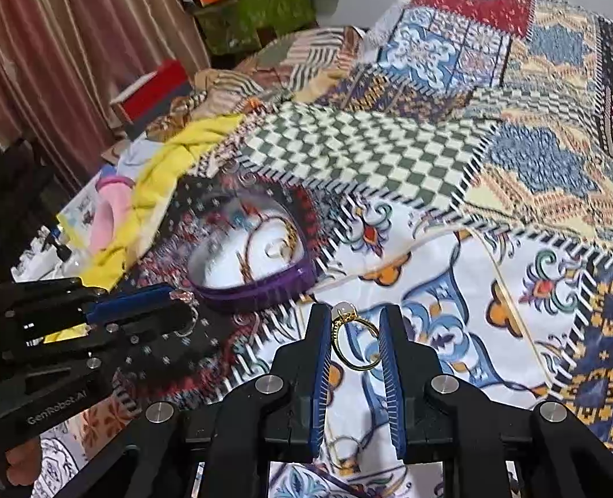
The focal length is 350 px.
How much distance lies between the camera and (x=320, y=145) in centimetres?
35.8

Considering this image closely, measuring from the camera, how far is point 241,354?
249mm

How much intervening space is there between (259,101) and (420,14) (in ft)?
1.498

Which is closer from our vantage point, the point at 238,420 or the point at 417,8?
the point at 238,420

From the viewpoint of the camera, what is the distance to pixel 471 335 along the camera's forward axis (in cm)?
21.3

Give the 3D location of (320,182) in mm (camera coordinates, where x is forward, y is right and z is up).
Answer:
(325, 12, 61)

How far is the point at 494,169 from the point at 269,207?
0.198m

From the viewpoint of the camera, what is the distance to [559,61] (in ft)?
1.378

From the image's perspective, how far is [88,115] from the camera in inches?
54.84

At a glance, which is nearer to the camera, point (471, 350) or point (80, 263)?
point (471, 350)

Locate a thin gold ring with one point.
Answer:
(357, 344)

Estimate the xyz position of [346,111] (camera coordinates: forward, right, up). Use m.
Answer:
(0.380, 0.043, 0.155)

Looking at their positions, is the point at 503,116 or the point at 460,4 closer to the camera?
the point at 503,116

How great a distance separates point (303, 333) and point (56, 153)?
1.736 meters

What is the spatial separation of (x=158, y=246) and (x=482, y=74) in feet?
1.761

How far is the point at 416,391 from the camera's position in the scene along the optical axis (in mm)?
78

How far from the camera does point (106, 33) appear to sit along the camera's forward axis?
1.305 meters

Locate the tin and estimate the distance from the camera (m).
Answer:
(269, 289), 0.258 m

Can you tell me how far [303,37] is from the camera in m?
1.027
